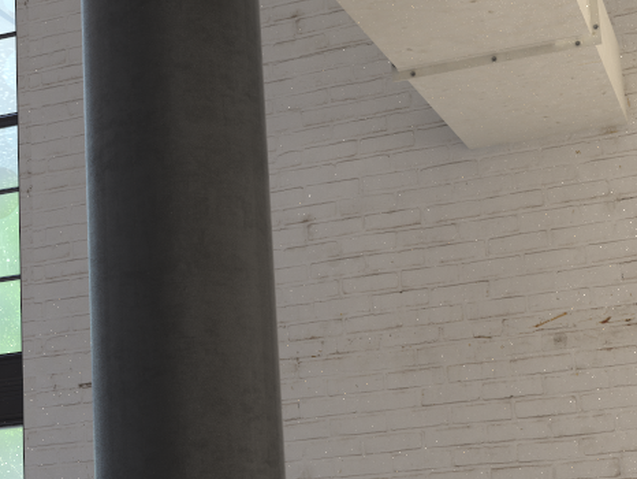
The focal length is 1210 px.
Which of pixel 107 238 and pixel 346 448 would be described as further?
pixel 346 448

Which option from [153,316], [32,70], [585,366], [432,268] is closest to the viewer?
[153,316]

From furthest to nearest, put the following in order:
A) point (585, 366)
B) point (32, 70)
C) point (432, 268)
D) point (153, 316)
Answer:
1. point (32, 70)
2. point (432, 268)
3. point (585, 366)
4. point (153, 316)

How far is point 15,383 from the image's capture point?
5359 millimetres

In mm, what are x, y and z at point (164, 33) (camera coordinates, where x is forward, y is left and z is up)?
(3445, 425, 570)

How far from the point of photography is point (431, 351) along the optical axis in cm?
444

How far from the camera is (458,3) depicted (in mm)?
3271

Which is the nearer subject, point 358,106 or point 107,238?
point 107,238

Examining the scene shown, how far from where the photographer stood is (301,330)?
4.65 metres

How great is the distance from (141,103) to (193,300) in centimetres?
57

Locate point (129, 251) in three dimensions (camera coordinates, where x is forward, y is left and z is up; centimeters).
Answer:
(333, 51, -3)

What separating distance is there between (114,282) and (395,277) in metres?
1.48

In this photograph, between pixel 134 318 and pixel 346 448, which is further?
pixel 346 448

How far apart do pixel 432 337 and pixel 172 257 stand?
1447mm

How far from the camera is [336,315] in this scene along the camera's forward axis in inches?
181

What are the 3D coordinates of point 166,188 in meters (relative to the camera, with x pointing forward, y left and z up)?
(3.34, 0.41, 0.14)

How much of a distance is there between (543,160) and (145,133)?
5.48ft

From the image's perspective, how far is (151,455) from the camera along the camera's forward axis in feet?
10.4

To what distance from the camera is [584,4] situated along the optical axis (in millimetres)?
3452

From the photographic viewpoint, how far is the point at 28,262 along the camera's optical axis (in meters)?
5.15

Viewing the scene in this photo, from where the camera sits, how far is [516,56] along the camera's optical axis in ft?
11.9

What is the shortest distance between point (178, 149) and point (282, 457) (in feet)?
2.95

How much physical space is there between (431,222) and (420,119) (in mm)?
405
